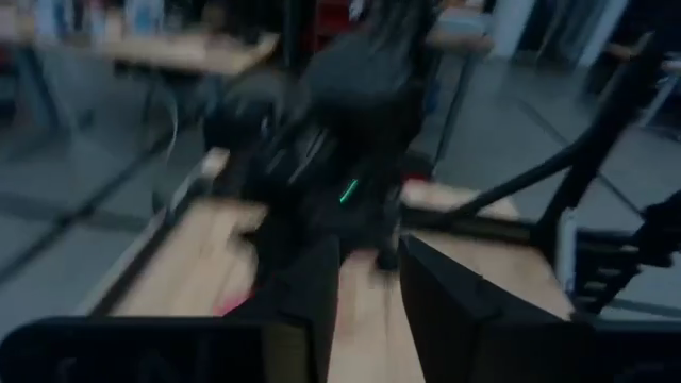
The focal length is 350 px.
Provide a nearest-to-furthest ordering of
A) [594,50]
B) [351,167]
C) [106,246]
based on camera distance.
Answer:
[351,167]
[106,246]
[594,50]

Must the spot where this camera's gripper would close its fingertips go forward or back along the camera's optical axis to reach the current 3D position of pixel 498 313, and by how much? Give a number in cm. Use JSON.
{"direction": "back", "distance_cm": 4.9}

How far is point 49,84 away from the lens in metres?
2.38

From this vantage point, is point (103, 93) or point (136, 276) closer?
point (136, 276)

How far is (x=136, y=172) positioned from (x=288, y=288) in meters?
2.62

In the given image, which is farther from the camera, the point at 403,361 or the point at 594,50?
the point at 594,50

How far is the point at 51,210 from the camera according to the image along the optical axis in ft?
6.24

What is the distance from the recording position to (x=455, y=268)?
3.17 inches

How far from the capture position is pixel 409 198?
2.563ft

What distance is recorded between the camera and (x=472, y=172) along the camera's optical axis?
2.57 meters

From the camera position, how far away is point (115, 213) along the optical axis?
1951 mm

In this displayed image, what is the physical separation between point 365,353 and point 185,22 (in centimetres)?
265.3

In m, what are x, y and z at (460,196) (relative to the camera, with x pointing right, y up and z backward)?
(0.280, -0.003, -0.825)

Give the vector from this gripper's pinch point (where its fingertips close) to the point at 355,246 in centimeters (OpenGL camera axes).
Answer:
(-0.2, -1.5, -12.3)

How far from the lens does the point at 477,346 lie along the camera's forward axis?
0.06m

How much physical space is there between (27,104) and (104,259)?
5.461ft

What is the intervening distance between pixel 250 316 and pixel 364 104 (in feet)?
0.65

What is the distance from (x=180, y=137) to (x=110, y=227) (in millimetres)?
1072

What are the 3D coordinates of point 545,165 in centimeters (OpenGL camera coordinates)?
(36.2, 5.3, -61.4)

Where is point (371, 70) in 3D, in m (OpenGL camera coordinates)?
(0.020, 0.088, -0.244)

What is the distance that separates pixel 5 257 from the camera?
1.61 metres

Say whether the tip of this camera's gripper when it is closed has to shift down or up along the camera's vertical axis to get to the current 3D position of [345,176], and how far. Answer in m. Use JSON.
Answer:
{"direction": "up", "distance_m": 0.034}

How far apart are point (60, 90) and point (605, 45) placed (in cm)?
607.2

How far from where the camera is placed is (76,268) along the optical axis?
161.6 cm

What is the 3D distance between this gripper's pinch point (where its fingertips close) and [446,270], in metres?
0.03

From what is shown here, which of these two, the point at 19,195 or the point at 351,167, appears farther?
the point at 19,195

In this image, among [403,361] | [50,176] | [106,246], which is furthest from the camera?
[50,176]
